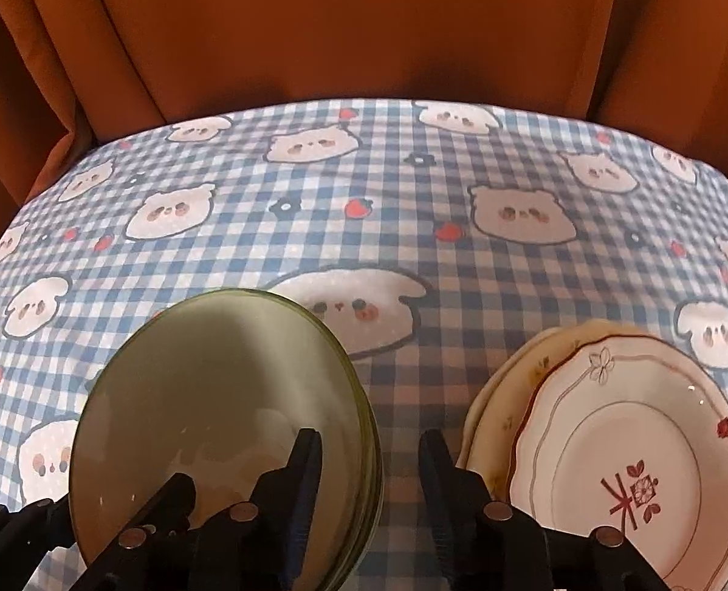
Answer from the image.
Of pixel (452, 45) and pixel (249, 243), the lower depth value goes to pixel (249, 243).
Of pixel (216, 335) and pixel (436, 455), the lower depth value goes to pixel (436, 455).
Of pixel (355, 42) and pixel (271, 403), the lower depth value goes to pixel (271, 403).
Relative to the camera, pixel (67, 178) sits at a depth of 17 inches.
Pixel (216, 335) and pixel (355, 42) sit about 16 inches from each other.
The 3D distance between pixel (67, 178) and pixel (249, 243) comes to 16 inches.
